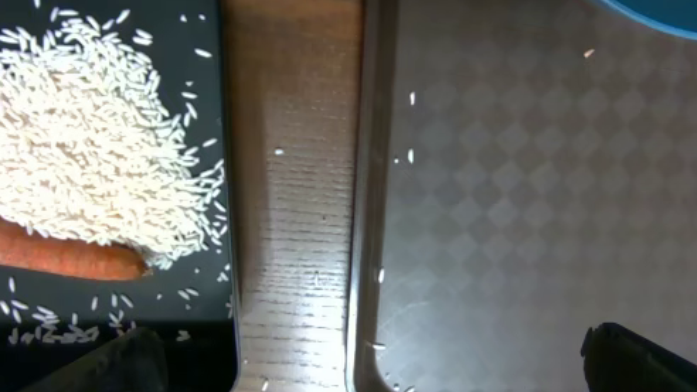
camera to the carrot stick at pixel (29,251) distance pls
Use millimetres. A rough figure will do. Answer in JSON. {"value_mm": 191}
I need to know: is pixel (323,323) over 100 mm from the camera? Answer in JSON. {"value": true}
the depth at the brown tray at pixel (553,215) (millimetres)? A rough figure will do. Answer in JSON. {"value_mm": 215}
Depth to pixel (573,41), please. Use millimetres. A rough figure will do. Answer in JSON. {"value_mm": 193}
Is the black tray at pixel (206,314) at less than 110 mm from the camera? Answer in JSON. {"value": false}
